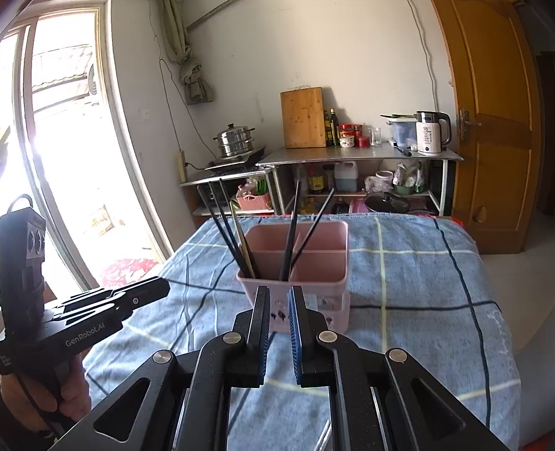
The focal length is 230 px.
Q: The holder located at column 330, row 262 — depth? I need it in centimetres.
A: 29.2 cm
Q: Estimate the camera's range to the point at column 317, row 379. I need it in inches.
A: 2.5 in
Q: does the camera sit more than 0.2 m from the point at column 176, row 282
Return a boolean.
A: True
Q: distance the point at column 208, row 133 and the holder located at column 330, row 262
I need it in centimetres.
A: 183.4 cm
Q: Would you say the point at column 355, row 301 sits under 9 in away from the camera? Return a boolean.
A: False
